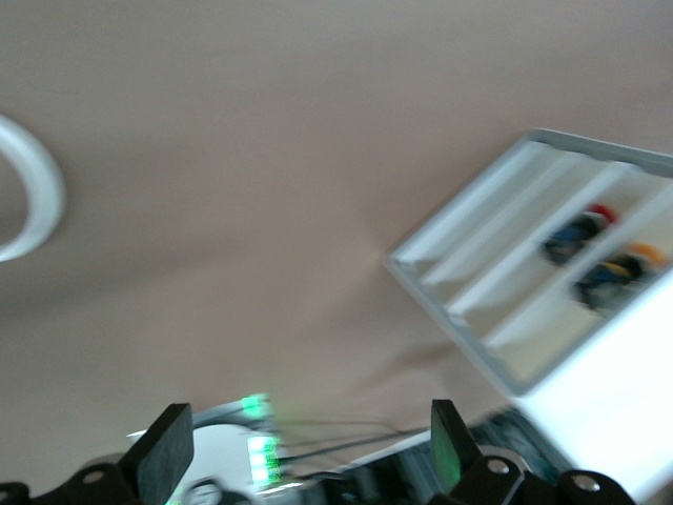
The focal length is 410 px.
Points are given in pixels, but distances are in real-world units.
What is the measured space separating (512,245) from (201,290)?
15.56 inches

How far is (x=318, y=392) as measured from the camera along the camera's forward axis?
0.689 meters

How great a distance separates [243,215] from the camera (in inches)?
19.73

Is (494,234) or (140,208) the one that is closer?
(140,208)

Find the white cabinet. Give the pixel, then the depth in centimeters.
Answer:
(547, 274), 45.7 centimeters

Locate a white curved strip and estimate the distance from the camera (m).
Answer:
(32, 189), 0.407 m

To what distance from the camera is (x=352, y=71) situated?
46.2 cm

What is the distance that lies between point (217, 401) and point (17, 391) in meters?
0.253

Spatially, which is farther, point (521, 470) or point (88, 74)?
point (88, 74)

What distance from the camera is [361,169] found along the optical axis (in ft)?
1.714

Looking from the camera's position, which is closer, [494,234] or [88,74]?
[88,74]

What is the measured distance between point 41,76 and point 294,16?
0.248 m

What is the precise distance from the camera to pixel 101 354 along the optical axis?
0.527m

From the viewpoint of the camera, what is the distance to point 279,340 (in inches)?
24.00

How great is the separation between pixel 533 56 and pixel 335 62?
269 mm

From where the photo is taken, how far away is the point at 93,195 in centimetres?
43.6

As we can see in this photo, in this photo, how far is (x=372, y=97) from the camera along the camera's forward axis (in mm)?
483

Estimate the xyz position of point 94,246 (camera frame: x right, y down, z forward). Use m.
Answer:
(-0.280, -0.012, 0.462)

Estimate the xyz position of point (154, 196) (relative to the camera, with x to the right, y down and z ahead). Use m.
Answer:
(-0.209, -0.069, 0.457)
